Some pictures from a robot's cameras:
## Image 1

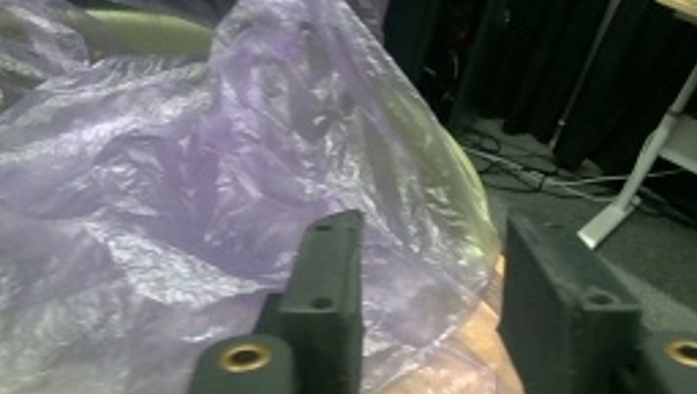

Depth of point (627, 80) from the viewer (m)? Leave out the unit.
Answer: 1.90
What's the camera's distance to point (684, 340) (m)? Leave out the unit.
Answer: 0.07
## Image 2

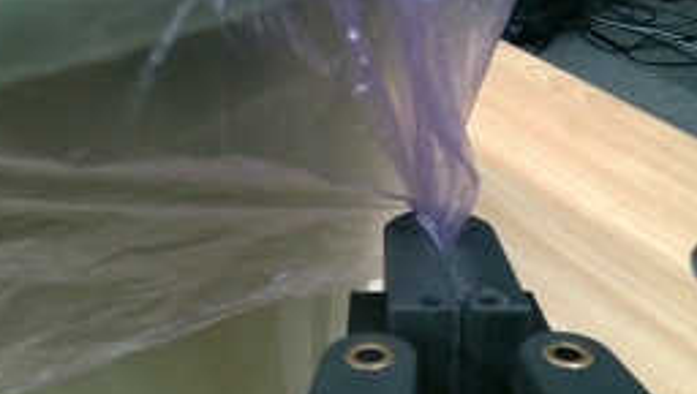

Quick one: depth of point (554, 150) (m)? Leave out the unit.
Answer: 0.34
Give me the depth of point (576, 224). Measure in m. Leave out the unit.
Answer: 0.30
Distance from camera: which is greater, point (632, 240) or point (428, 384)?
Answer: point (632, 240)
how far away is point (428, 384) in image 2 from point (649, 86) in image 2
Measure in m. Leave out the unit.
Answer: 1.67
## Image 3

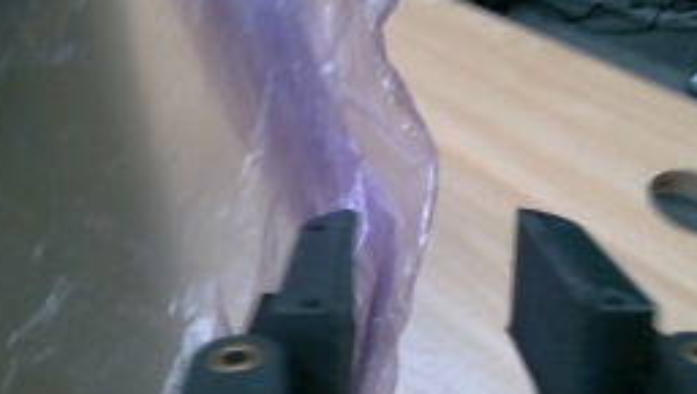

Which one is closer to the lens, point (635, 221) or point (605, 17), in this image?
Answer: point (635, 221)
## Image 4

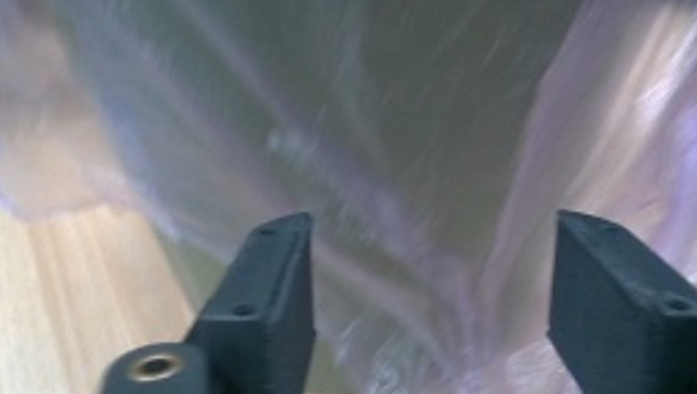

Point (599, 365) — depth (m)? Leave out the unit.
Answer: 0.08
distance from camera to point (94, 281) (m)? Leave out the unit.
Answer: 0.27
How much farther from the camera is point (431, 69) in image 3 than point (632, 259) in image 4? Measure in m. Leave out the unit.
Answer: 0.30
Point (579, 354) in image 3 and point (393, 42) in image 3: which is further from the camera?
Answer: point (393, 42) in image 3
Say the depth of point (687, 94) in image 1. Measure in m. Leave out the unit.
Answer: 1.61
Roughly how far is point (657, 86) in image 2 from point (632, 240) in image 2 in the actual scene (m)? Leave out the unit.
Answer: 1.43
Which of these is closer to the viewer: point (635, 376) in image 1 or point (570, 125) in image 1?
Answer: point (635, 376) in image 1
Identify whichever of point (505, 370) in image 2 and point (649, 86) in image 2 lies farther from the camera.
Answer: point (649, 86) in image 2
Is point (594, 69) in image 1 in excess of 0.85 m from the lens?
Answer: Yes
